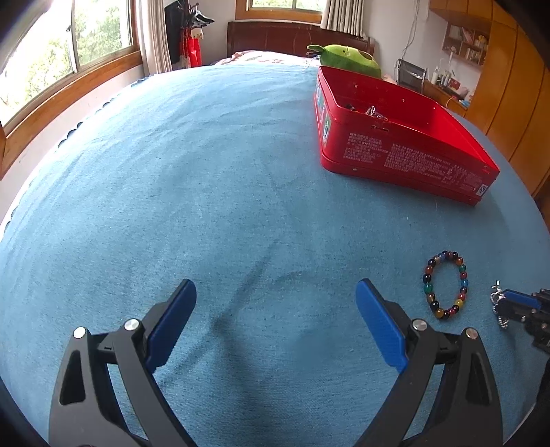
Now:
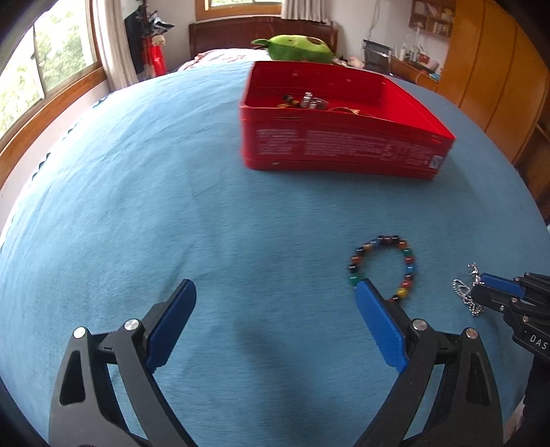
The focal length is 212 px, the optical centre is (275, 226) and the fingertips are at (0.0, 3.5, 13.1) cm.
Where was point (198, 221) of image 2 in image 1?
[282, 215]
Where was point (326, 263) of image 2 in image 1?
[405, 272]
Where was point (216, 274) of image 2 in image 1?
[307, 274]
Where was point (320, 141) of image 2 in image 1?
[399, 155]
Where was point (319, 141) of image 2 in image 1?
[398, 155]
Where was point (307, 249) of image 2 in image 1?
[390, 256]
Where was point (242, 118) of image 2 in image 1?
[335, 119]
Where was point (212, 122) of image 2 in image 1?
[279, 118]
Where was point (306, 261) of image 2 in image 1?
[390, 268]
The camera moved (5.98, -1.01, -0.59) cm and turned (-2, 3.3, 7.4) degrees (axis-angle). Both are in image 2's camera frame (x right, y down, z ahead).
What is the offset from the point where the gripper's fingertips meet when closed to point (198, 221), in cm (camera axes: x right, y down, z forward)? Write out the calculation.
In image 1: (282, 215)
Lens distortion: small
With the camera's turn undone = (282, 215) rotated by (2, -3.3, -7.4) degrees = (268, 208)
Parallax in x = 268 − 198 = 70 px
Pixels from centre = 268 − 275 = -7 px
Depth = (focal length × move right − pixels from centre × move ahead) ÷ parallax = (212 × 5.98 − (-7) × (-0.59)) ÷ 70 = (1267.76 − 4.13) ÷ 70 = 1263.63 ÷ 70 = 18.1 cm
Right of the camera ≈ -6.9 cm
Down from the camera ≈ -0.5 cm
From the fingertips = (right, down, depth) − fingertips = (-6.9, -0.5, 18.1) − (0.0, 3.5, 13.1) = (-6.9, -4.0, 5.0) cm
If I closed now, would that point be between the fingertips? no
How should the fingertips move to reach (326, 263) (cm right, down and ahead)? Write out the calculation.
In image 1: (405, 272)
Lens distortion: too large to triangulate
Depth ≈ 15.5 cm
Right of the camera = (x − centre x) × depth ÷ focal length = (326 − 275) × 15.5 ÷ 212 = 3.7 cm
Down from the camera = (y − centre y) × depth ÷ focal length = (263 − 226) × 15.5 ÷ 212 = 2.7 cm
From the fingertips = (right, down, depth) − fingertips = (3.7, 2.7, 15.5) − (0.0, 3.5, 13.1) = (3.7, -0.8, 2.4) cm
If I closed now, would that point be between the fingertips? no
